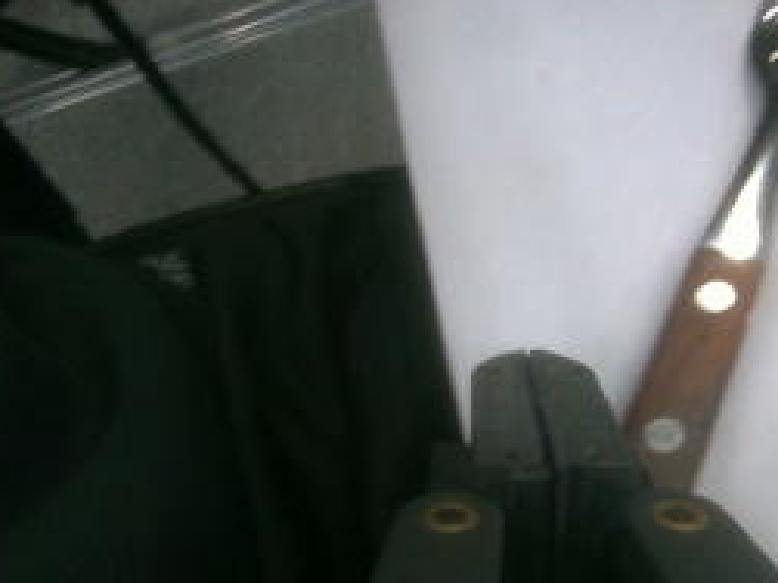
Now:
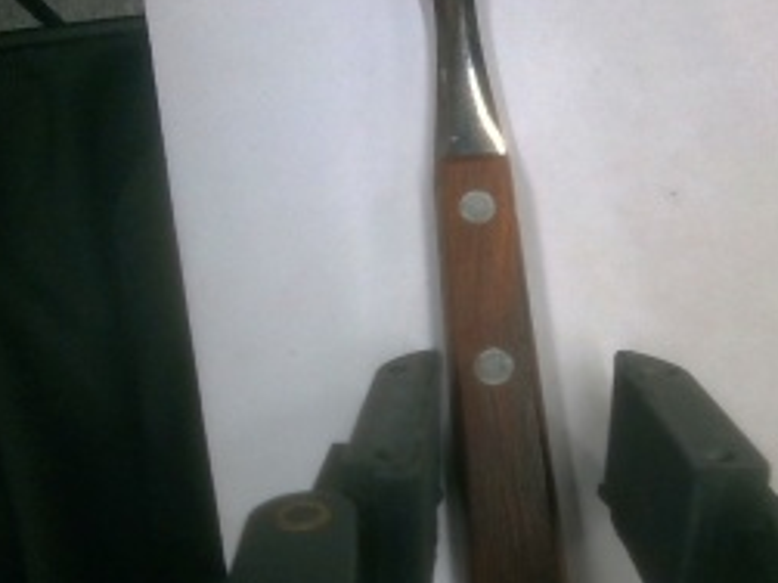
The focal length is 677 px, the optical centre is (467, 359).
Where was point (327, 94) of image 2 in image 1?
[584, 217]
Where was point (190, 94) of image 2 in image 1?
[461, 225]
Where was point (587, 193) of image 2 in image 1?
out of view
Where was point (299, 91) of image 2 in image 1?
[558, 216]
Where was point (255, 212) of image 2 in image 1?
[526, 323]
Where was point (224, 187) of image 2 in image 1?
[496, 303]
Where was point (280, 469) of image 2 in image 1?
hidden
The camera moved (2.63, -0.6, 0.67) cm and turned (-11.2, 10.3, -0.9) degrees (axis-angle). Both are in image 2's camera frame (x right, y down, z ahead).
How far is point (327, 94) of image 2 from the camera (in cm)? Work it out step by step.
Same point in image 1: (584, 217)
Lens distortion: small
Without the rotation = (584, 217) rotated by (11.2, -10.3, 0.9) degrees = (468, 75)
Shift in x = 468 - 327 = 141 px
Pixels from centre = 468 - 467 = 1 px
Depth = (focal length * move right - pixels from centre * move ahead) / shift = (677 * 2.63 - 1 * 0.67) / 141 = (1780.51 - 0.67) / 141 = 1779.84 / 141 = 12.6 cm
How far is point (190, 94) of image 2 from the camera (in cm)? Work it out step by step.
Same point in image 1: (461, 225)
Lens distortion: small
Without the rotation = (461, 225) rotated by (11.2, -10.3, 0.9) degrees = (337, 75)
Shift in x = 337 - 190 = 147 px
Pixels from centre = 337 - 467 = -130 px
Depth = (focal length * move right - pixels from centre * move ahead) / shift = (677 * 2.63 - (-130) * 0.67) / 147 = (1780.51 - (-87.1)) / 147 = 1867.61 / 147 = 12.7 cm
